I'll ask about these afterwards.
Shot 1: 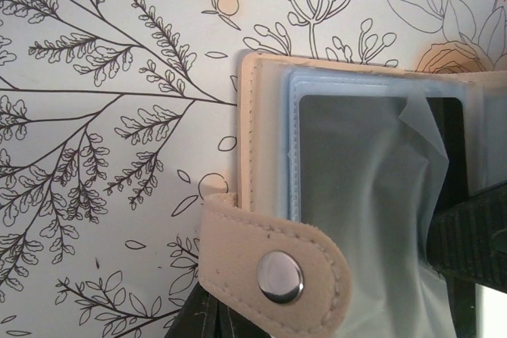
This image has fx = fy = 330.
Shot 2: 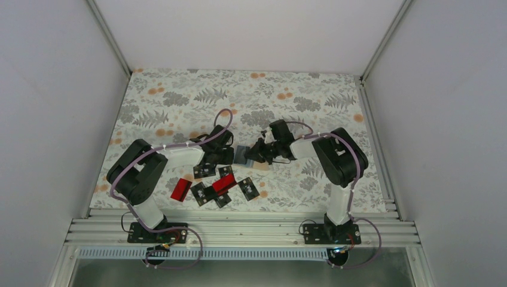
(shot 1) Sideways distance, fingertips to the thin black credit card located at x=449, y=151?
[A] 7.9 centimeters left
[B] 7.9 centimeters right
B
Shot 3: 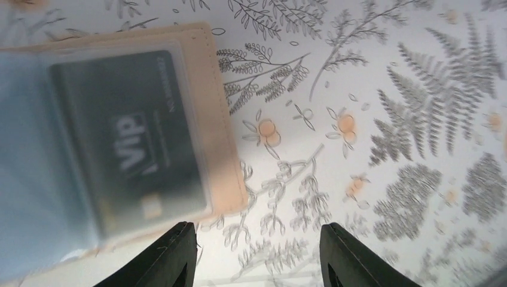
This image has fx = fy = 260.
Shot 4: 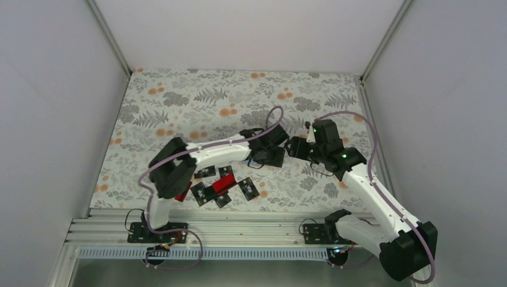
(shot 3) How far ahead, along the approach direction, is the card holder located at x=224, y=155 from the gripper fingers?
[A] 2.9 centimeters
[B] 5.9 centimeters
B
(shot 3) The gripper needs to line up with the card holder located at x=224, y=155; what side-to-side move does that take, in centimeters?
2.0 centimeters left
